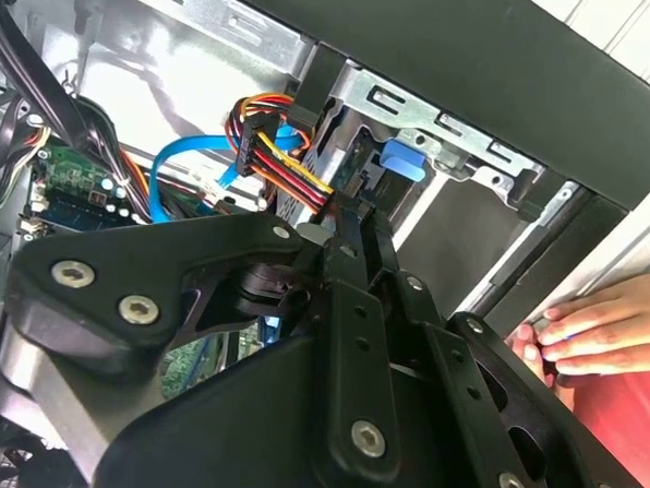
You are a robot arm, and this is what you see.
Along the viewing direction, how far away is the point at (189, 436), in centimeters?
6.1 centimeters
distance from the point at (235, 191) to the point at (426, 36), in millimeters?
222 millimeters
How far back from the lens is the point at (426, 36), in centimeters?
12.3 centimeters
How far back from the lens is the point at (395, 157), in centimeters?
15.5 centimeters
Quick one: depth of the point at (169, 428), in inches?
2.4 inches
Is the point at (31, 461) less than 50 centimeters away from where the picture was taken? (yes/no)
yes
